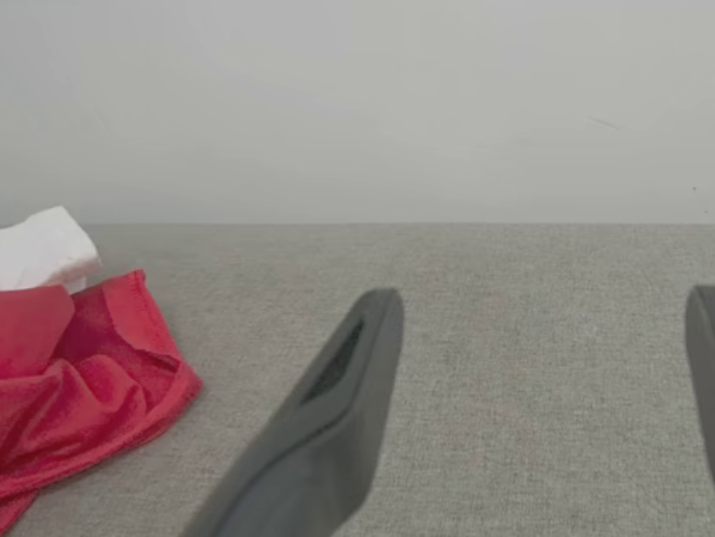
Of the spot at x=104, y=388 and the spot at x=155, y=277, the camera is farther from the spot at x=155, y=277.
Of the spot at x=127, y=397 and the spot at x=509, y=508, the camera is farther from the spot at x=127, y=397.
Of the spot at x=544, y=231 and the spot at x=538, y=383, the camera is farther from the spot at x=544, y=231.
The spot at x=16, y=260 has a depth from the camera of 372 mm.
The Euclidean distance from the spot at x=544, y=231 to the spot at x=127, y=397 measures 259 mm.
